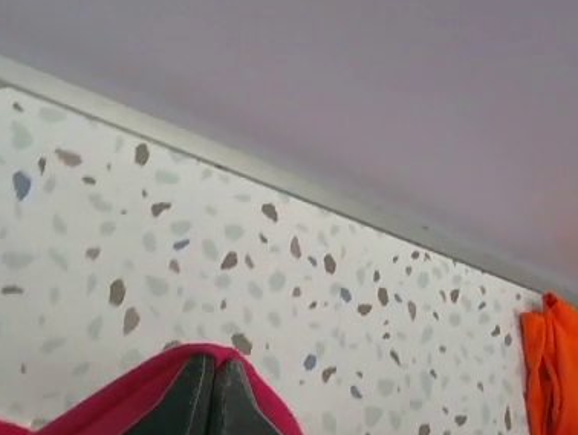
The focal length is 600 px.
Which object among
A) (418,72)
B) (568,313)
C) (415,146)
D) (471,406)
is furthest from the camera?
(568,313)

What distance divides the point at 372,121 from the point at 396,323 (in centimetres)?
20.8

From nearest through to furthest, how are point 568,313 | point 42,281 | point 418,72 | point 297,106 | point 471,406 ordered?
point 42,281 < point 418,72 < point 297,106 < point 471,406 < point 568,313

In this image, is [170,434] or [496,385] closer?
[170,434]

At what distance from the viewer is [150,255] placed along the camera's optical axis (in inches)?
18.19

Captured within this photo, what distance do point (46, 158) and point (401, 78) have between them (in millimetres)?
273

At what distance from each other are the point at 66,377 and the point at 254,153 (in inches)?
10.44

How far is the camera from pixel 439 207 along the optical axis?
2.127 ft

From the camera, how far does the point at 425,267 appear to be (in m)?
0.652

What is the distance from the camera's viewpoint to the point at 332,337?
54.4 centimetres

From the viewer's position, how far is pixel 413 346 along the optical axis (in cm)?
60.2

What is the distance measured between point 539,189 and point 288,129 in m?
0.260

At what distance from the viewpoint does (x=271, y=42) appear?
0.435m

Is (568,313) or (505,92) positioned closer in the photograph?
(505,92)

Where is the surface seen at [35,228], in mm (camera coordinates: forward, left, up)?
(415, 181, -8)

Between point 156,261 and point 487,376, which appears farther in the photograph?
point 487,376

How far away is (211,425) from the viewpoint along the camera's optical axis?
9.7 cm

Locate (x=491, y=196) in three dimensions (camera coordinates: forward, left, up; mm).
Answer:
(623, -204, 20)

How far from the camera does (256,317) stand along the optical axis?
50.2 cm

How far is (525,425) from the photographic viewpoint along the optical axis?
0.668 m

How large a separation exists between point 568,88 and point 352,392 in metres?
0.304

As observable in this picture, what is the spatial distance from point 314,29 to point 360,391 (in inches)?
12.40

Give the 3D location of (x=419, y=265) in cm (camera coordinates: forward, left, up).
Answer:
(64.8, -13.9, -5.3)
